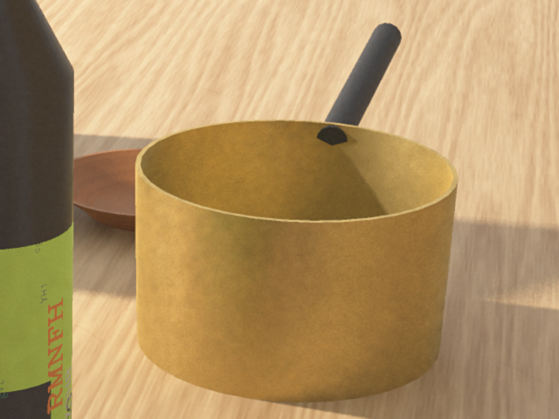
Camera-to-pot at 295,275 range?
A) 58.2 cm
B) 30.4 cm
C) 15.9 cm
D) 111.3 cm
D)

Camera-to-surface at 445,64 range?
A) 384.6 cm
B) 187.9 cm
B)

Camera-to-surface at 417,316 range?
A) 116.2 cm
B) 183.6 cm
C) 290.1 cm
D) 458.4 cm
A)

